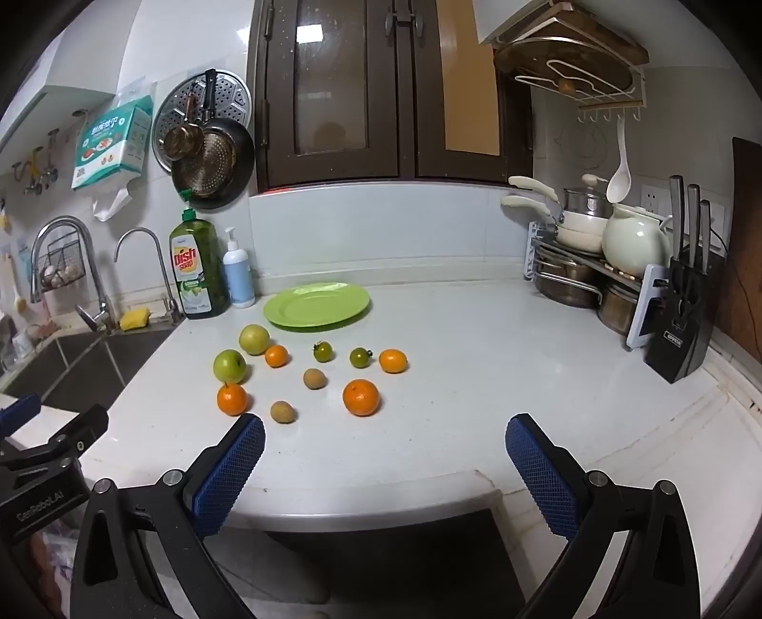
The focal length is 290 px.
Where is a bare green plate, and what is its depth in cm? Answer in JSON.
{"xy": [313, 304], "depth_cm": 61.9}
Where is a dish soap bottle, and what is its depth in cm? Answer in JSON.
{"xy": [194, 250], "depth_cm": 51.0}
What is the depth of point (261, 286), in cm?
68.7
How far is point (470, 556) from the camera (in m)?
0.186
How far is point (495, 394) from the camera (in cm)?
35.3
